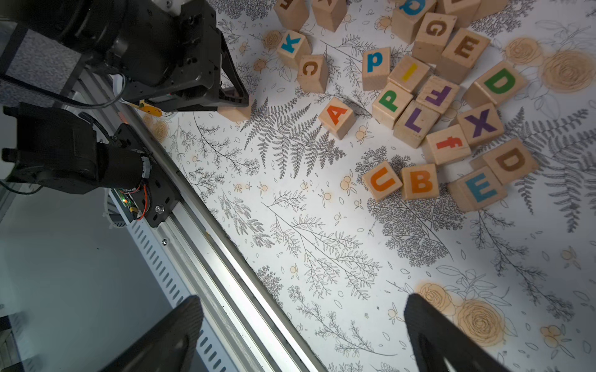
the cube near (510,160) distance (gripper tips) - 21.1 cm
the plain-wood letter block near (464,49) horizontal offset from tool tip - 15.5 cm right
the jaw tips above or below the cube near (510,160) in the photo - below
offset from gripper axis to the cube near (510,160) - 17.9 cm right and 2.7 cm up
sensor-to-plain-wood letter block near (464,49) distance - 20.0 cm
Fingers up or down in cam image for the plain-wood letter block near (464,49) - up
